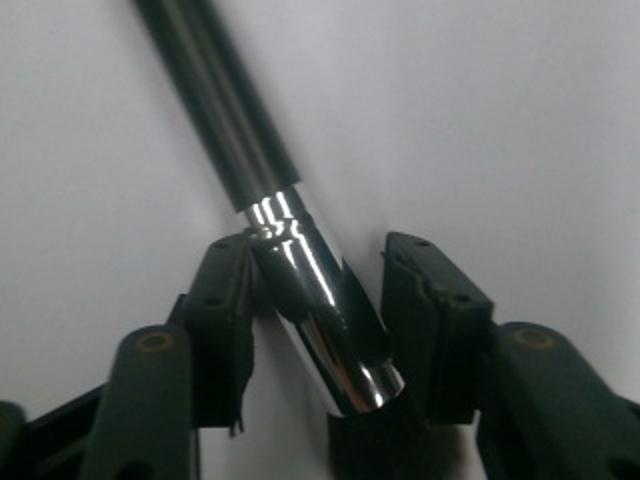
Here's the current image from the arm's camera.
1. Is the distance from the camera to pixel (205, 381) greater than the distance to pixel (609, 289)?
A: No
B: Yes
A
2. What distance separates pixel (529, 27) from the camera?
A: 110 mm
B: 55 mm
A
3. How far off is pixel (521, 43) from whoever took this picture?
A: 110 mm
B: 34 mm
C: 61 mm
A
